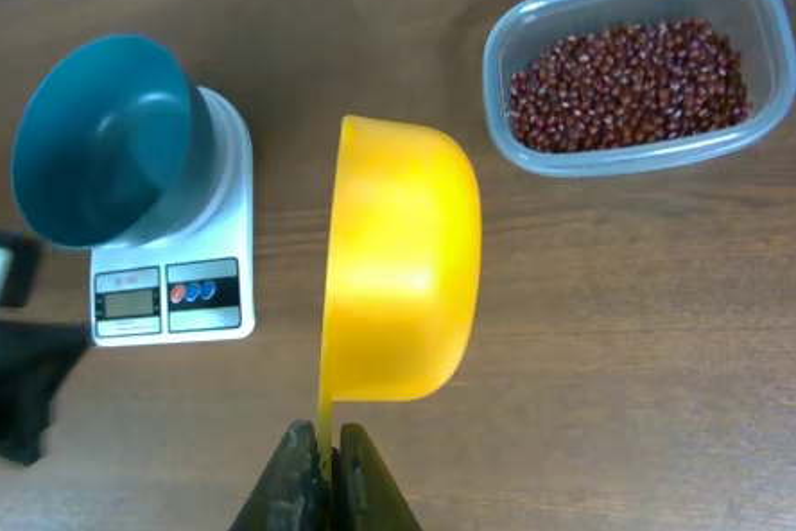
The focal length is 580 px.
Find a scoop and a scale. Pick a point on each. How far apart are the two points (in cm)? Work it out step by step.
Scoop: at (404, 253), depth ≈ 9.9 cm
Scale: at (173, 289), depth ≈ 47.5 cm
Gap in the image plane ≈ 14.8 cm
Depth gap = 47.5 - 9.9 = 37.6 cm
Total distance = √(gap in the image plane² + depth gap²) = √(14.8² + 37.6²) = 40.4 cm
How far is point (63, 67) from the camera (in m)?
0.459
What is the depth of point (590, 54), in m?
0.372
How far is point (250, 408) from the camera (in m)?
0.448
